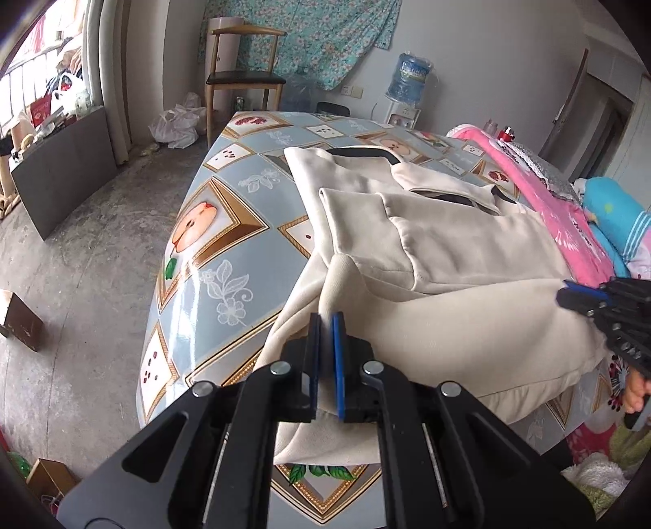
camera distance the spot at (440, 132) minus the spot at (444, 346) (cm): 172.1
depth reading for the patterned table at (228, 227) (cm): 22.5
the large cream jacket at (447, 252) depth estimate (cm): 24.4
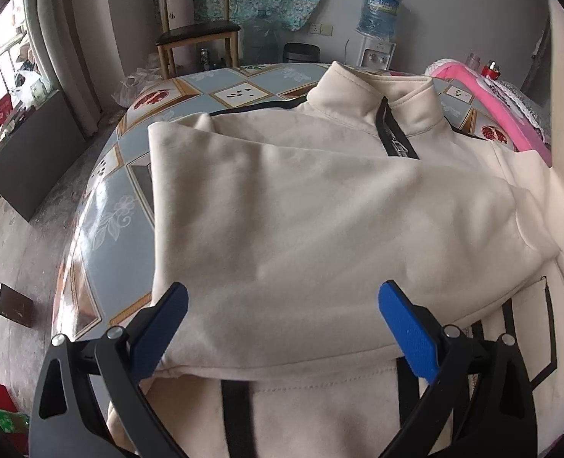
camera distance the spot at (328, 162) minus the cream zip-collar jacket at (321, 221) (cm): 3.6
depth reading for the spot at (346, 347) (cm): 11.3
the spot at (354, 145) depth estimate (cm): 21.5
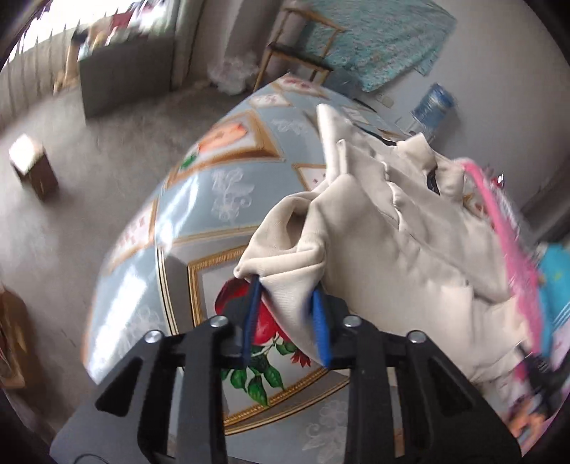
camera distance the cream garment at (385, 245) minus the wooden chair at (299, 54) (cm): -86.8
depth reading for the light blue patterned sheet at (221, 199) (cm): 17.6
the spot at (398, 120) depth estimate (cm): 167.2
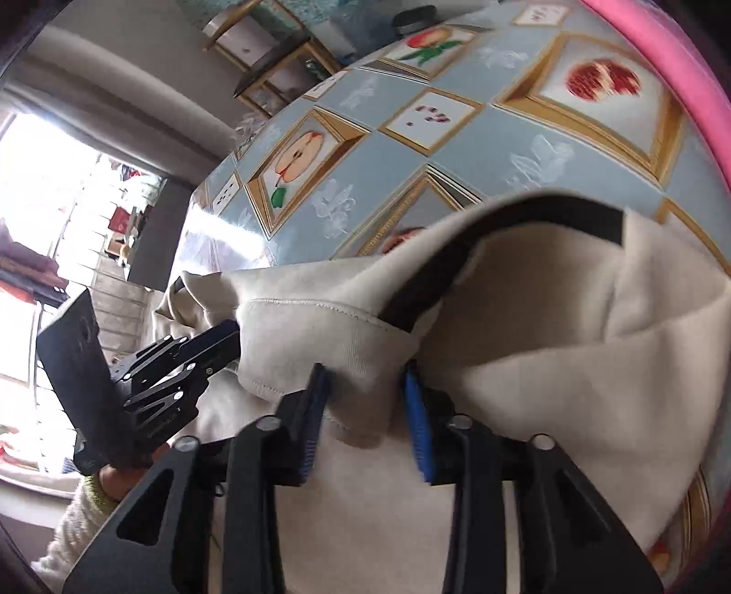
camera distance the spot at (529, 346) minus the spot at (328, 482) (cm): -3.5
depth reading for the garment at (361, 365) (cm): 11.3
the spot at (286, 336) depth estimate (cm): 13.5
